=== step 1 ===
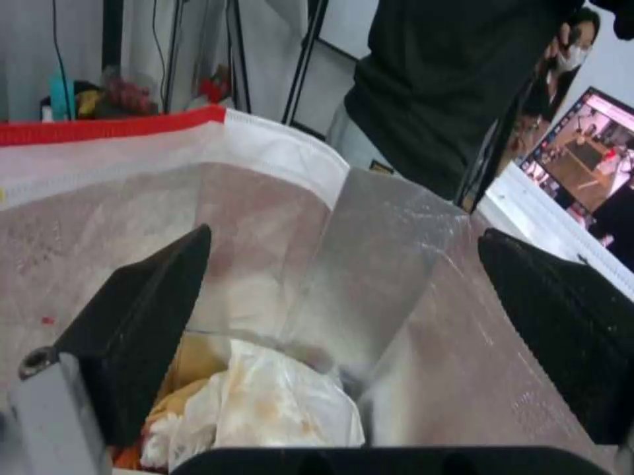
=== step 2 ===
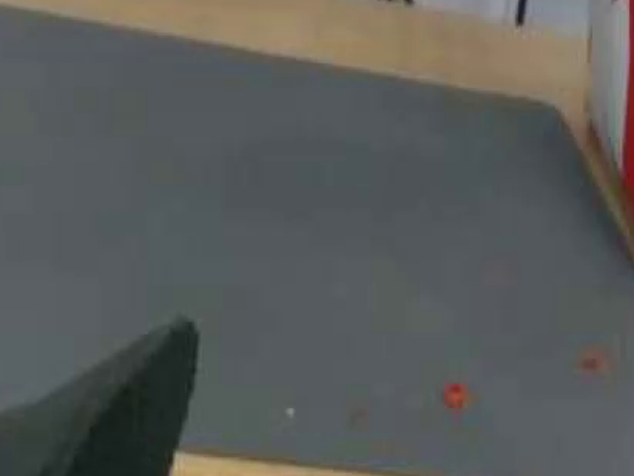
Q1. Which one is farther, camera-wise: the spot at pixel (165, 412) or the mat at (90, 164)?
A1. the mat at (90, 164)

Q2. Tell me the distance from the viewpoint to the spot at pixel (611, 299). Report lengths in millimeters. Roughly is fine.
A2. 344 mm

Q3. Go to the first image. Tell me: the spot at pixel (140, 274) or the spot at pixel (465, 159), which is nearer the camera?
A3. the spot at pixel (140, 274)

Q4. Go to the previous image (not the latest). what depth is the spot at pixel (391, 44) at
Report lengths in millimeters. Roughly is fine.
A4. 707 mm

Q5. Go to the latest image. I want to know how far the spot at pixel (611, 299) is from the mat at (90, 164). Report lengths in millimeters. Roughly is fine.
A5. 267 mm

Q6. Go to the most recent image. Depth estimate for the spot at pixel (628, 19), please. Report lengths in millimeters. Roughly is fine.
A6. 371 mm

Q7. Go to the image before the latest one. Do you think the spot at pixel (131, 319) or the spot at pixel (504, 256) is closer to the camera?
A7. the spot at pixel (131, 319)

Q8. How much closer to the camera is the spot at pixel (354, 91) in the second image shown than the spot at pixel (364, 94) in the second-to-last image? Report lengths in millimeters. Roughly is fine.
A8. 200 mm

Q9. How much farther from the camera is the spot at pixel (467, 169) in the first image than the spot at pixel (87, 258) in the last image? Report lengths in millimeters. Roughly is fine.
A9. 433 mm

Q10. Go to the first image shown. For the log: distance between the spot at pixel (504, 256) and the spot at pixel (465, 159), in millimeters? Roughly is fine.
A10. 726 mm

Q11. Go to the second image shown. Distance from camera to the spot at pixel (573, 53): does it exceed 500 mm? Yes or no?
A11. yes

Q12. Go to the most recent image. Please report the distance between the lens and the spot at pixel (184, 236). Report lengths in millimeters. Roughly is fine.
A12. 359 mm

